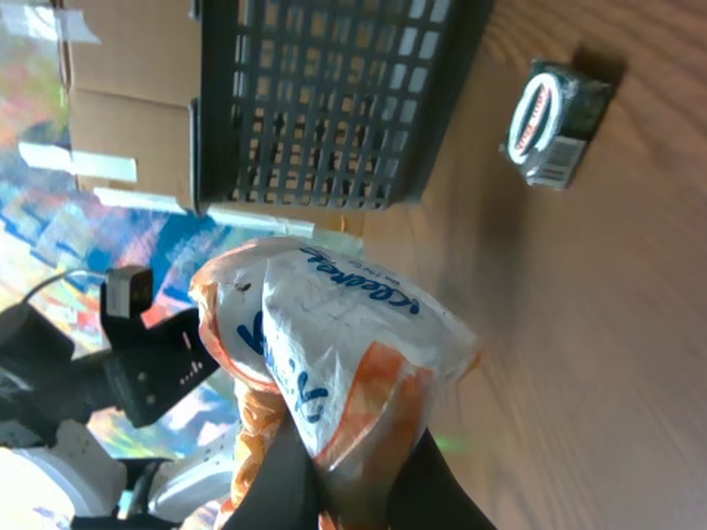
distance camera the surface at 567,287 28 cm
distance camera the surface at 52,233 101 cm
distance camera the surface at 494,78 43 cm
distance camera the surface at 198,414 136 cm
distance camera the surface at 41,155 91 cm
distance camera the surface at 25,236 101 cm
